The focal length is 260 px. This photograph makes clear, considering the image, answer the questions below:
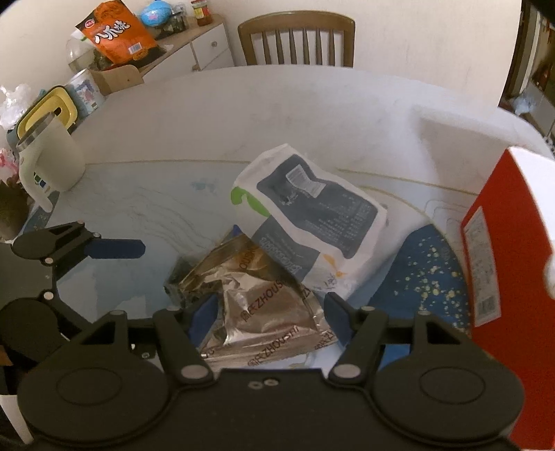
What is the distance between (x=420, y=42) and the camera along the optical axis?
2.088ft

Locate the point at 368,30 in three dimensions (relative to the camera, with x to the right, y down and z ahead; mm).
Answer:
(365, -767, 670)

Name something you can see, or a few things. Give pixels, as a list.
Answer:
- crinkled silver foil packet [264,312]
- yellow-lidded container [45,111]
- orange snack bag [118,35]
- handle [27,175]

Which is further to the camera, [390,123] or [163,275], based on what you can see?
[390,123]

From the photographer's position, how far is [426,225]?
220 millimetres

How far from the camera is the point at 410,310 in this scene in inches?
7.09

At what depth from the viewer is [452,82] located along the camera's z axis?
2.370ft

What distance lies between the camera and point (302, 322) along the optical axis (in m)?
0.171

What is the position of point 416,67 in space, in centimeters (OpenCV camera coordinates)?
(58.1, -67.6, 73.6)

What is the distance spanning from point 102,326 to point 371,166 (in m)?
0.291

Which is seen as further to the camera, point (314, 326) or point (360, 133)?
point (360, 133)

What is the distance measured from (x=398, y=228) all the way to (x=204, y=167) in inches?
8.72

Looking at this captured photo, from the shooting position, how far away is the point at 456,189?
0.802 feet

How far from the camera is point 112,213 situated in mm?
265

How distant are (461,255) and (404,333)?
17.8 cm

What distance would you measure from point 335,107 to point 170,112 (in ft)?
0.901

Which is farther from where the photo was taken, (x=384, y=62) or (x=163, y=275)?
(x=384, y=62)

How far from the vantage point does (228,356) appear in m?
0.167
